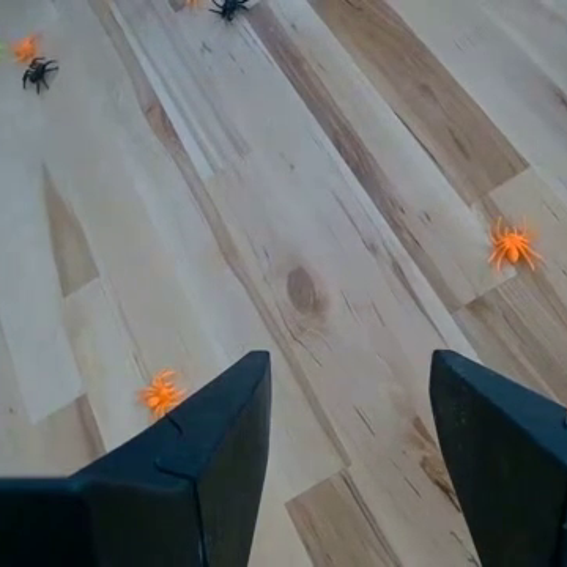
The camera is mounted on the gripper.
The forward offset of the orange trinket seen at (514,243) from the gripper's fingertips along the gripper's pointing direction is 18.3 centimetres.
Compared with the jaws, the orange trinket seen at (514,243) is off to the right.
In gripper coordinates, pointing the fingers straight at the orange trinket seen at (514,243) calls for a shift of 10.5 centimetres right and 2.5 centimetres down.
